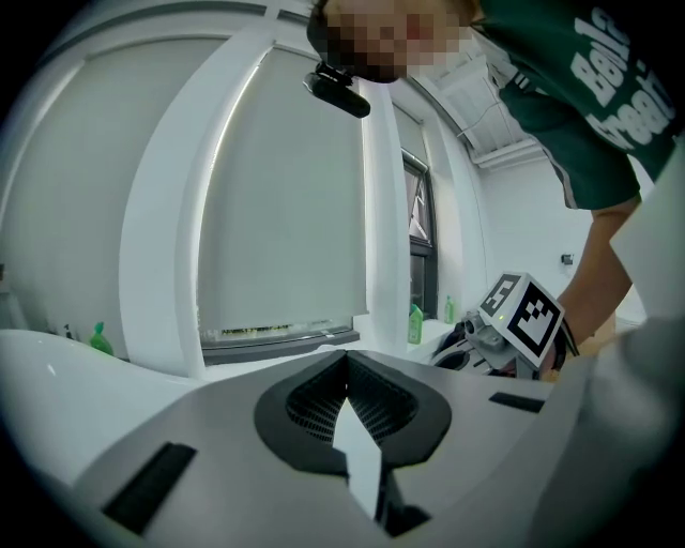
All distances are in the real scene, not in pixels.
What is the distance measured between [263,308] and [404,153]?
4.670 feet

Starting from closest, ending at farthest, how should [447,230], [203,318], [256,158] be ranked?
[203,318] → [256,158] → [447,230]

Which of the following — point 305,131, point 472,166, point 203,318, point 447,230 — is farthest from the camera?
point 472,166

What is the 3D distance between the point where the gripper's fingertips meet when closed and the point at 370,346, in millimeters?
794

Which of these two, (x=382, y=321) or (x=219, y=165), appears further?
(x=382, y=321)

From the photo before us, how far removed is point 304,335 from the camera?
0.82m

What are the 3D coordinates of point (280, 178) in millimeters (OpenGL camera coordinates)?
(-268, 409, -598)

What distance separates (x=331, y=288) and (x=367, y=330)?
0.33m

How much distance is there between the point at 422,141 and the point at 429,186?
0.47 m

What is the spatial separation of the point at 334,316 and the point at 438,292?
1009 mm

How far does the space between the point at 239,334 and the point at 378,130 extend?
131.4cm

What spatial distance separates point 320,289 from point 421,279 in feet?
3.43

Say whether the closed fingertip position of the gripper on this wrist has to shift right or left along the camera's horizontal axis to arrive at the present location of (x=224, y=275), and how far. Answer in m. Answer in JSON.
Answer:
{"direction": "left", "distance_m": 0.437}

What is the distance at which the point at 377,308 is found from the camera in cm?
78.6

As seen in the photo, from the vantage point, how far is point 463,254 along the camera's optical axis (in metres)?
1.12

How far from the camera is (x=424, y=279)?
1.35m

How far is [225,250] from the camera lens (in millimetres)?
503

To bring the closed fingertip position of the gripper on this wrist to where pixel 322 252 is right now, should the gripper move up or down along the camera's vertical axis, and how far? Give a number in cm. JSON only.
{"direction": "up", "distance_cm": 15.2}

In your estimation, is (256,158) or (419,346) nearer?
(256,158)

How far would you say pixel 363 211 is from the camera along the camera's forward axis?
0.81 meters

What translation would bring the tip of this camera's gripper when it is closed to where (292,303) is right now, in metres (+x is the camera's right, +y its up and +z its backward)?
(-0.213, -0.062, -0.508)

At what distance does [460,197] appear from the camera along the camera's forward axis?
1.15m

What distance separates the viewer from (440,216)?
1216 mm

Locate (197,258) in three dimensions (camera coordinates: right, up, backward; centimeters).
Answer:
(-51.4, 5.6, -44.9)

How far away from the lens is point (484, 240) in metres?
1.49

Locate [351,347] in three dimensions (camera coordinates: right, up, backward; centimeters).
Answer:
(3.9, -38.8, -81.4)

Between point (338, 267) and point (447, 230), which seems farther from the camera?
point (447, 230)
